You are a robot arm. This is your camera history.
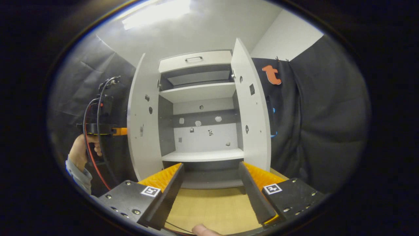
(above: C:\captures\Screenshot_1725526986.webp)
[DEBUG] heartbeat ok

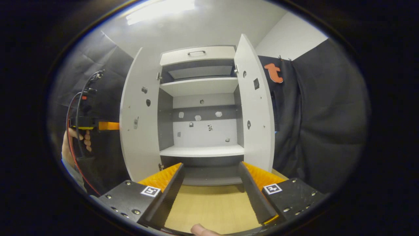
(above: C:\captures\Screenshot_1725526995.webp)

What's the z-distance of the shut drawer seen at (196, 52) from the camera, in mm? Around 532 millimeters
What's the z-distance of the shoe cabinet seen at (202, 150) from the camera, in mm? Around 589 millimeters
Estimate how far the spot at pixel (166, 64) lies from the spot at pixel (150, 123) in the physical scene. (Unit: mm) Around 426 millimeters
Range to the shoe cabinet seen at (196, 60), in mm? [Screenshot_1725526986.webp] Around 562 millimeters
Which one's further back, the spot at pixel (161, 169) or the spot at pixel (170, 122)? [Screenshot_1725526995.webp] The spot at pixel (170, 122)
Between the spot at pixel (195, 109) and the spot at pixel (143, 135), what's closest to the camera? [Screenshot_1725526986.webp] The spot at pixel (143, 135)
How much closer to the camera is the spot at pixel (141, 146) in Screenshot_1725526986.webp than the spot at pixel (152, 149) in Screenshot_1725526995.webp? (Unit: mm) 97 millimeters
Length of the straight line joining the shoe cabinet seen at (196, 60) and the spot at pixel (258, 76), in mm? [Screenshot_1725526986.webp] Around 463 millimeters
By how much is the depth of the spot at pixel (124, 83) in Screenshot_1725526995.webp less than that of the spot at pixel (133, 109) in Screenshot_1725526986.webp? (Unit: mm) 61 millimeters
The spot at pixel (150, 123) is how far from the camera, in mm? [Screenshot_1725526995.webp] Around 452 millimeters
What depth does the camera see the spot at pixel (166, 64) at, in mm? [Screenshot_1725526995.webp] Around 533 millimeters
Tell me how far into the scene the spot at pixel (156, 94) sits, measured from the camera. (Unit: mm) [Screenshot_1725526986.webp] Around 540 millimeters
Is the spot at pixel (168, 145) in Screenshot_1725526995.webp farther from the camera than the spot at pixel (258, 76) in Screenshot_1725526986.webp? Yes
